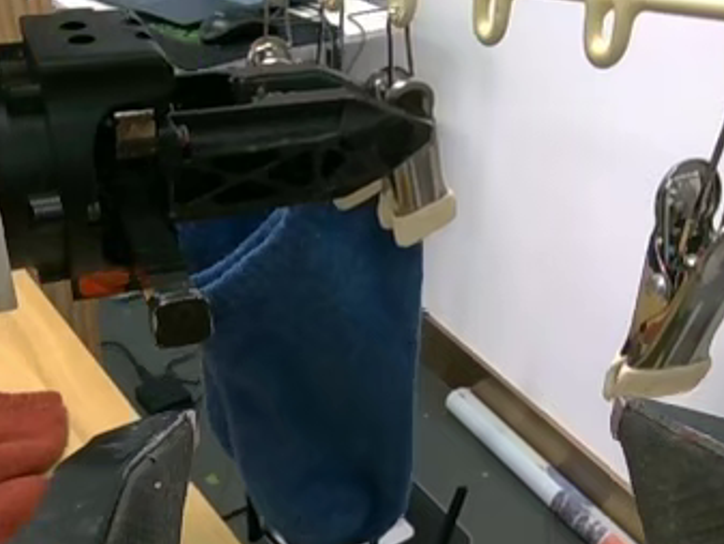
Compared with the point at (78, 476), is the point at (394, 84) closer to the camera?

nope

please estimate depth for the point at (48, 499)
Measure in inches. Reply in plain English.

Its depth is about 3.0 inches.

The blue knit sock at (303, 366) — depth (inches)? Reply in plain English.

It's 12.1 inches away.

